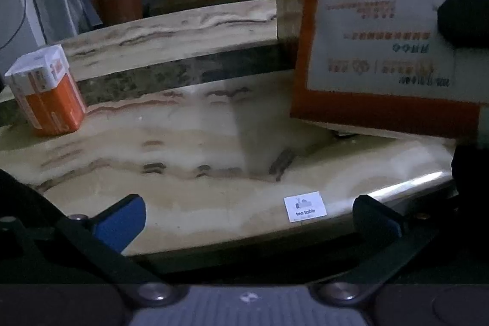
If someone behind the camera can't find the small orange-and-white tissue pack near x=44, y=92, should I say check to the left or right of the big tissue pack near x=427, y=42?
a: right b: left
b
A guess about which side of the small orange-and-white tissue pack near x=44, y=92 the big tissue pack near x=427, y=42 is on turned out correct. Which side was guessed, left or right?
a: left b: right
b
